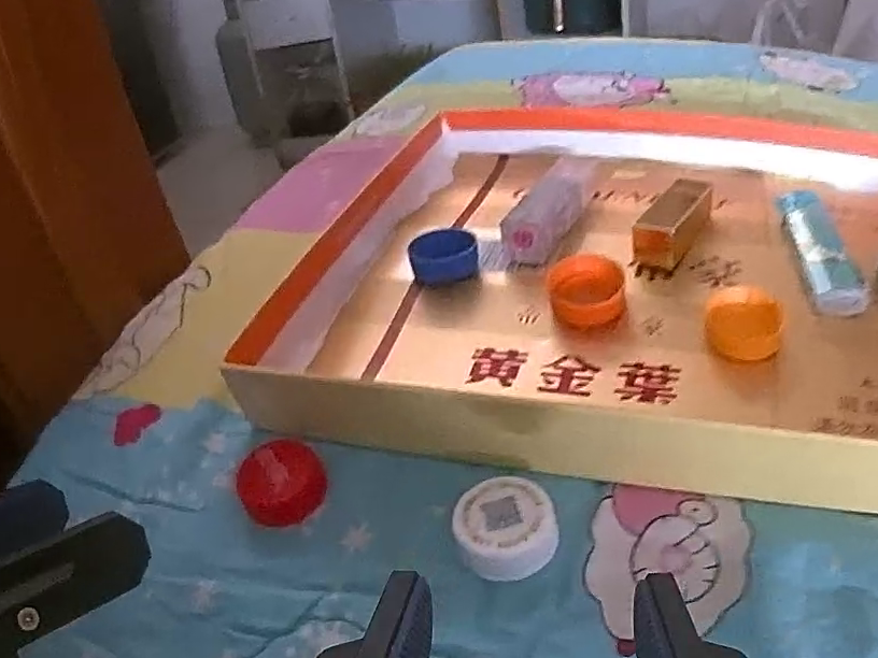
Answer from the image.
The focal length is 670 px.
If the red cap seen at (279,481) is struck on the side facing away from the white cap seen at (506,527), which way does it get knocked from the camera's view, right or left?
right
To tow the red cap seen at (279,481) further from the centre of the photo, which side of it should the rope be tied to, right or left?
left
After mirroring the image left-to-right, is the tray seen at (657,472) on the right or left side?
left
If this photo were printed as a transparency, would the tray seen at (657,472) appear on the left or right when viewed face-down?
left
